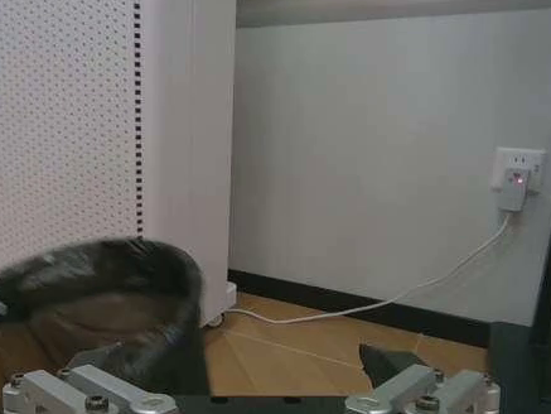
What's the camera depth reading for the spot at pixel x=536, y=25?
Somewhere near 1.001 meters.
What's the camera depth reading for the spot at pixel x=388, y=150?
Somewhere near 1.145 meters.
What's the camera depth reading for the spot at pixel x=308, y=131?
Somewhere near 1.214 meters.
